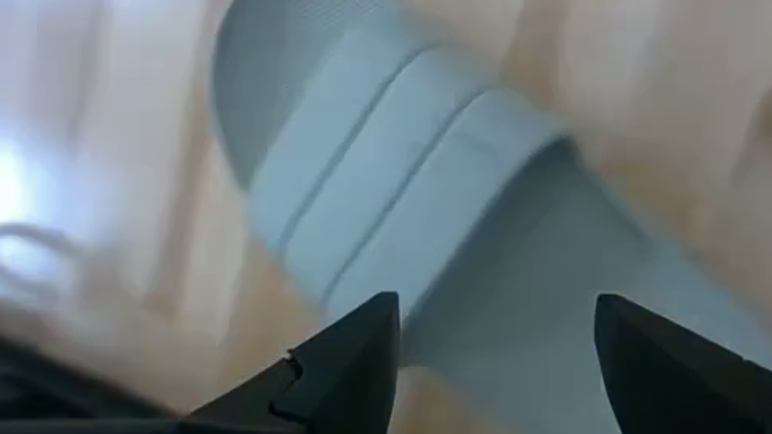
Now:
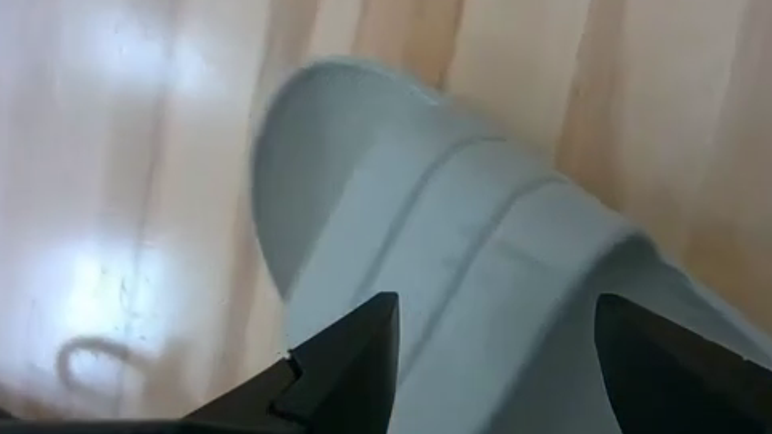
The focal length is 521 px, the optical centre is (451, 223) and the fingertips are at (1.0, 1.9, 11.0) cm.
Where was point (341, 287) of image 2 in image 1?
[303, 176]
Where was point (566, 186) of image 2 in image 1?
[514, 89]
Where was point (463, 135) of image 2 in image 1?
[427, 38]
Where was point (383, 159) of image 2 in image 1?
[351, 56]
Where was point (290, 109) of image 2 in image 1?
[253, 6]
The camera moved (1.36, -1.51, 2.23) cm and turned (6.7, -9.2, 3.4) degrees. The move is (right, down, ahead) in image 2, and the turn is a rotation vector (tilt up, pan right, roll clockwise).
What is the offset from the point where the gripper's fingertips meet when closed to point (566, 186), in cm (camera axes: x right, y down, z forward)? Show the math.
Match in image 1: (514, 89)
Lens distortion: small
Without the rotation = (514, 89) rotated by (-6.7, 9.2, -3.4) degrees = (592, 143)
Shift in y = 143 - 186 = -43 px
Pixels from centre = 143 - 223 = -80 px
Depth = (focal length × move down - pixels from centre × move ahead) / shift = (521 × (-1.51) - (-80) × 2.23) / (-43) = (-786.71 - (-178.4)) / (-43) = -608.31 / (-43) = 14.1 cm
Right of the camera = (x - centre x) × depth / focal length = (566 - 451) × 14.1 / 521 = 3.1 cm
Down from the camera = (y - centre y) × depth / focal length = (186 - 223) × 14.1 / 521 = -1.0 cm
Offset = (right, down, depth) - fingertips = (3.1, -1.0, 14.1) - (1.0, 1.9, 11.0) = (2.1, -2.9, 3.1) cm
Between the fingers? no
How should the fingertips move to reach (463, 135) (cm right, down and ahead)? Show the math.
Match in image 1: (427, 38)
Lens distortion: small
Without the rotation = (427, 38) rotated by (-6.7, 9.2, -3.4) degrees = (502, 103)
Shift in x = 502 - 463 = 39 px
Pixels from centre = 502 - 451 = 51 px
Depth = (focal length × move right - pixels from centre × move ahead) / shift = (521 × 1.36 - 51 × 2.23) / 39 = (708.56 - 113.73) / 39 = 594.83 / 39 = 15.3 cm
Right of the camera = (x - centre x) × depth / focal length = (463 - 451) × 15.3 / 521 = 0.4 cm
Down from the camera = (y - centre y) × depth / focal length = (135 - 223) × 15.3 / 521 = -2.6 cm
Offset = (right, down, depth) - fingertips = (0.4, -2.6, 15.3) - (1.0, 1.9, 11.0) = (-0.6, -4.5, 4.3) cm
Between the fingers? no
